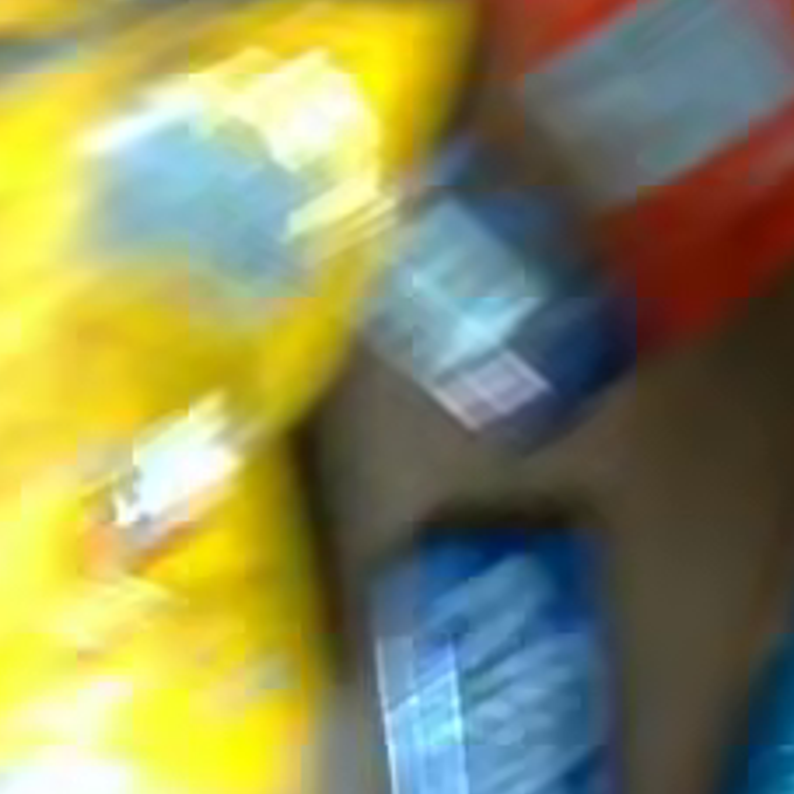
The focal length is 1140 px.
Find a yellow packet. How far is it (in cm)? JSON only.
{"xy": [120, 201], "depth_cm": 20.0}
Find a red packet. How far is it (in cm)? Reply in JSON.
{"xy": [781, 8], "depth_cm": 21.0}
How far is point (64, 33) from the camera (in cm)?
21.8
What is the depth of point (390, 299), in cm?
23.3
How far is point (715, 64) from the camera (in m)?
0.213
